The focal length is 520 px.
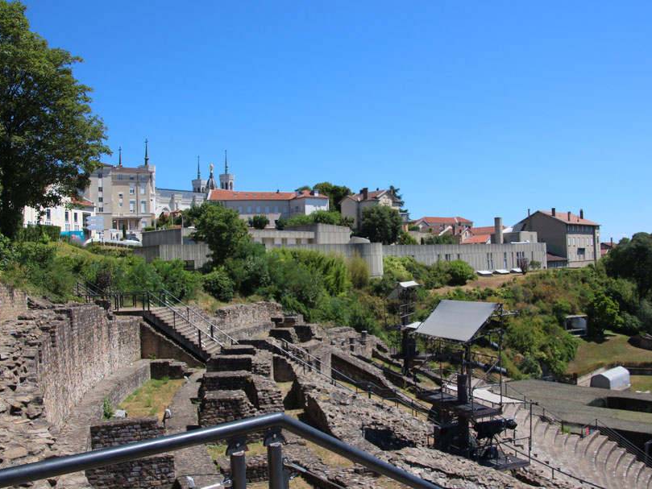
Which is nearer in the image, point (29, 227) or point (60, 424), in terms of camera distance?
point (60, 424)

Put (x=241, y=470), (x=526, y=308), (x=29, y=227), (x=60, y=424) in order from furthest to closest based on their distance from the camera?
(x=526, y=308), (x=29, y=227), (x=60, y=424), (x=241, y=470)

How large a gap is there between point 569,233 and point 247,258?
55694mm

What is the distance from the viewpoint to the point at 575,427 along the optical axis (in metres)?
21.2

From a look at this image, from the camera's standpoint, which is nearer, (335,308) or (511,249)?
(335,308)

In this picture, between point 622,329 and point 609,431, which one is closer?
point 609,431

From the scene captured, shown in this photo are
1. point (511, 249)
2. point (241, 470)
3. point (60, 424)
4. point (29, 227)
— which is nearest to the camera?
point (241, 470)

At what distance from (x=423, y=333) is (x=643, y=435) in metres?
11.5

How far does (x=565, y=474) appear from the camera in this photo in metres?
13.7

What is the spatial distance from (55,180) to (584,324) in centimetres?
4343

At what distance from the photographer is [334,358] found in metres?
20.8

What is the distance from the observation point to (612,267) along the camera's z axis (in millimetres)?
58859

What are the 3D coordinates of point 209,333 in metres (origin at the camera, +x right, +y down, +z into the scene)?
(-4.31, 3.30, 19.37)

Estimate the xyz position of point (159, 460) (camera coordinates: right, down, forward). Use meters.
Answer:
(-2.53, 3.29, 8.01)

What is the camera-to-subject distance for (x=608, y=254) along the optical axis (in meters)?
61.1

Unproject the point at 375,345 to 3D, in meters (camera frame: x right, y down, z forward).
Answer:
(2.60, 5.24, 27.25)

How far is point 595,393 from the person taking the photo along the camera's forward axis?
1080 inches

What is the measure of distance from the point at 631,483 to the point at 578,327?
3124 cm

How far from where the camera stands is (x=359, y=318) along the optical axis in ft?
107

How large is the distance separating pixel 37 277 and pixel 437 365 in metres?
20.6

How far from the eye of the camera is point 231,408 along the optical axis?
1067cm

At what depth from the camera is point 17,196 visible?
645 inches

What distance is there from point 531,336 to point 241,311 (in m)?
23.7
